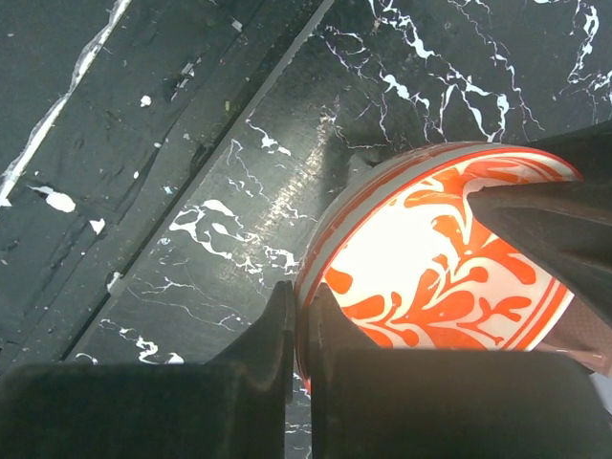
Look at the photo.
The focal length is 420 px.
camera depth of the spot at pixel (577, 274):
13.9 cm
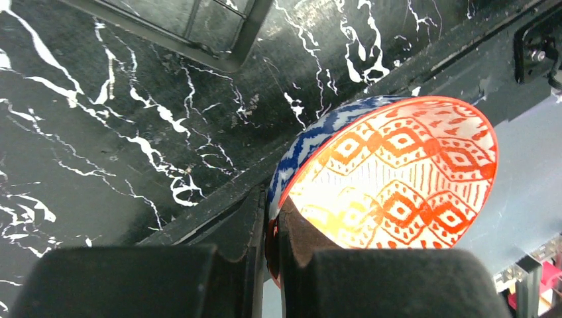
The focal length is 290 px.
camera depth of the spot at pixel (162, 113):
23.7 cm
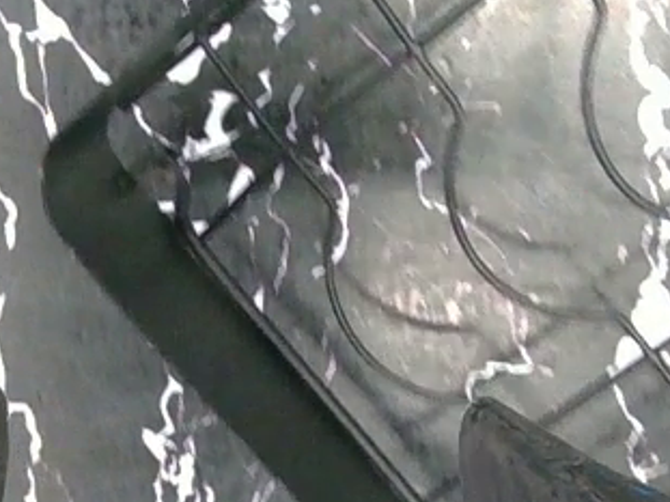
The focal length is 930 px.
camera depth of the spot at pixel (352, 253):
24.4 cm
